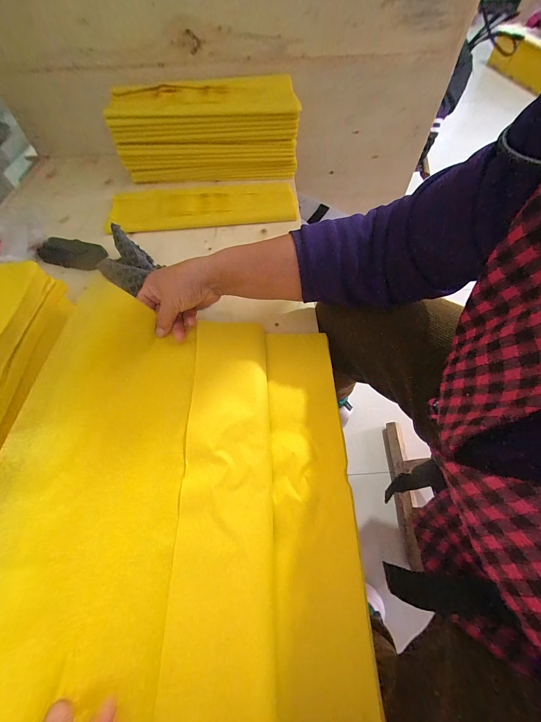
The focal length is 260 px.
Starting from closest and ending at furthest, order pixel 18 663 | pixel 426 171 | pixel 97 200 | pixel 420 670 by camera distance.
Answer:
pixel 18 663 < pixel 420 670 < pixel 97 200 < pixel 426 171

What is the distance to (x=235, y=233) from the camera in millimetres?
510

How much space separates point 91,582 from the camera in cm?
21.1

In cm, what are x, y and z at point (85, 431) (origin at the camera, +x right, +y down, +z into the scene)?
(-17.7, 6.7, 25.3)

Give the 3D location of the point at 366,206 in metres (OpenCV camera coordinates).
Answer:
(0.305, -0.490, 0.840)

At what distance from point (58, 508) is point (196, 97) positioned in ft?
2.37

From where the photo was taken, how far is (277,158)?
591 millimetres

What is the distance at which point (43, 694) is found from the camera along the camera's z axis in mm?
173

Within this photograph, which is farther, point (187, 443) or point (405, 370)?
point (405, 370)

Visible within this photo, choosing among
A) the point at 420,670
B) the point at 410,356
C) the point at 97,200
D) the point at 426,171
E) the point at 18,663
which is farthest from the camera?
the point at 426,171

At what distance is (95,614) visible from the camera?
0.666 feet

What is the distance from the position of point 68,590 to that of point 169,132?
2.382 feet

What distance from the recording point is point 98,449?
0.828ft

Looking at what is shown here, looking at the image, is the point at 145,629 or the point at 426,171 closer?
the point at 145,629

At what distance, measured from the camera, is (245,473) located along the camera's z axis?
0.873 feet

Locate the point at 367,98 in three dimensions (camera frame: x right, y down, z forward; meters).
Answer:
(0.240, -0.646, 0.651)

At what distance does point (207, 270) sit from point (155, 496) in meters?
0.24

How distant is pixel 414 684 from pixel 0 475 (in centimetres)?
38.7

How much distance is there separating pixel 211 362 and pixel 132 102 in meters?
0.59

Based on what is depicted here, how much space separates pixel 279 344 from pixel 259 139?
49.4 cm

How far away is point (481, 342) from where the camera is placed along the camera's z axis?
0.21 meters

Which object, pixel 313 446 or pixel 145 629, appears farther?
pixel 313 446

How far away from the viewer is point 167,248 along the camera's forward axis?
47.9 centimetres
